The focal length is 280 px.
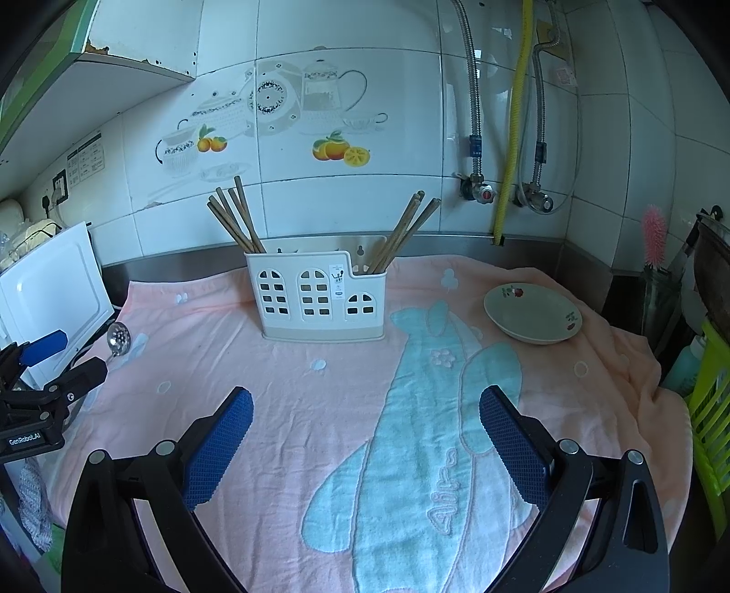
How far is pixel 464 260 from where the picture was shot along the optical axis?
51.2cm

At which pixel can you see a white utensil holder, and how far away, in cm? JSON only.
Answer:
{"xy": [321, 297], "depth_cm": 38.1}

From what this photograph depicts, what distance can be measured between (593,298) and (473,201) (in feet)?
1.042

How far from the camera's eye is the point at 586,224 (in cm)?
44.5

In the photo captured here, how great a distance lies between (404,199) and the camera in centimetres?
48.4

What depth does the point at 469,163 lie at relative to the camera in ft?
1.463

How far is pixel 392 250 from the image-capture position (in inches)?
13.36

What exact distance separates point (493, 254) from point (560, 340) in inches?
8.76

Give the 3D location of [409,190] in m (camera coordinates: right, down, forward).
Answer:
(0.082, -0.218, 0.475)

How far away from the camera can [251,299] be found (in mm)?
512

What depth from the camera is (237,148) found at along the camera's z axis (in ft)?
1.349

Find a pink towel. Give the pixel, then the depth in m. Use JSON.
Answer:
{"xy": [297, 388], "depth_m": 0.339}

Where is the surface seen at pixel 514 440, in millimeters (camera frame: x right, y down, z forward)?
(46, 40, 71)

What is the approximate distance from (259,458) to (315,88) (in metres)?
0.550

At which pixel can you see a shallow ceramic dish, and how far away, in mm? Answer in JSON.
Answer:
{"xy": [531, 313], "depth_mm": 449}

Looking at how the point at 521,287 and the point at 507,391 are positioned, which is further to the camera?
the point at 521,287

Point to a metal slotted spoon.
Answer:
(119, 339)

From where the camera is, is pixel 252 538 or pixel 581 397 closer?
pixel 252 538

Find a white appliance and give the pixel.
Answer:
(49, 283)

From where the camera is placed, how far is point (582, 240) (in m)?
0.463

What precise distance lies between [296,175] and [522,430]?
1.643 ft

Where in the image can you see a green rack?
[711, 424]
